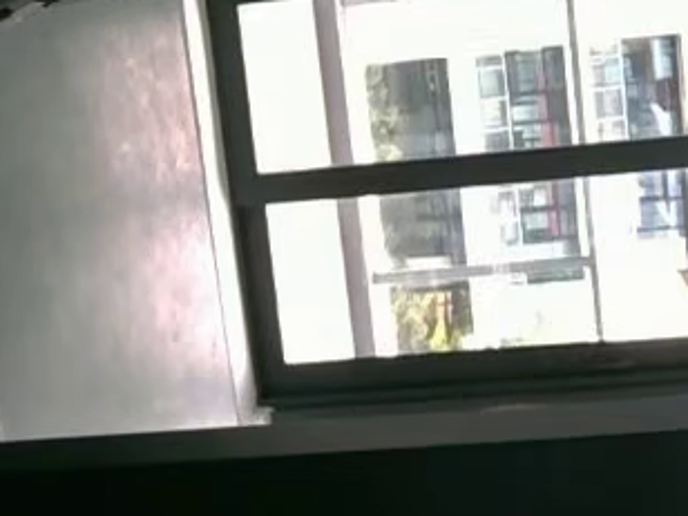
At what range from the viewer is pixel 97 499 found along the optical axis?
386mm

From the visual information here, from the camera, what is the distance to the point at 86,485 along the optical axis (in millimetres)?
386

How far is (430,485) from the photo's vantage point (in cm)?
35.0

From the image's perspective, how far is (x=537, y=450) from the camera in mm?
338

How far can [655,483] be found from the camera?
0.330 meters

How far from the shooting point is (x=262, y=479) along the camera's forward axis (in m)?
0.367
